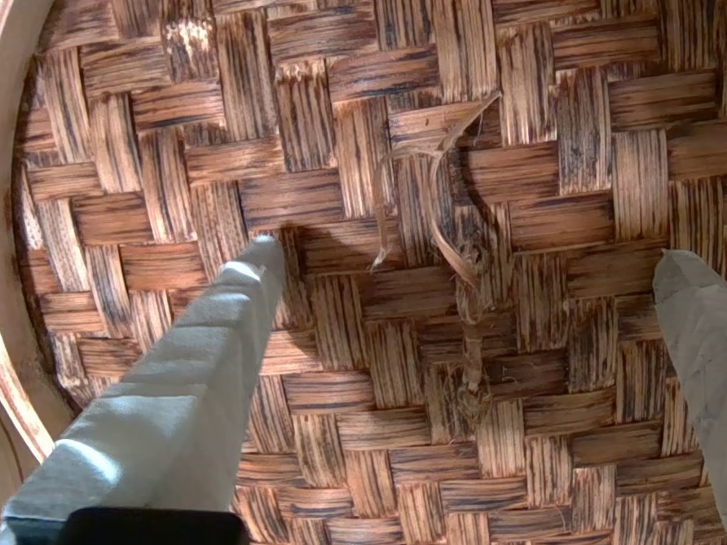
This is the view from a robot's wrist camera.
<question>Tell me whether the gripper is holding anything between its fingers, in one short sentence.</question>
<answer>No, the gripper isn't holding anything.</answer>
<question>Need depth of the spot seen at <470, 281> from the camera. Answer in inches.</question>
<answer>Roughly 5.7 in</answer>
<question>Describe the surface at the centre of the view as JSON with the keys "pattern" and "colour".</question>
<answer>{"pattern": "woven", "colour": "brown"}</answer>
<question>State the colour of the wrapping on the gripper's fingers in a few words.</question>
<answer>Pale grey or white</answer>
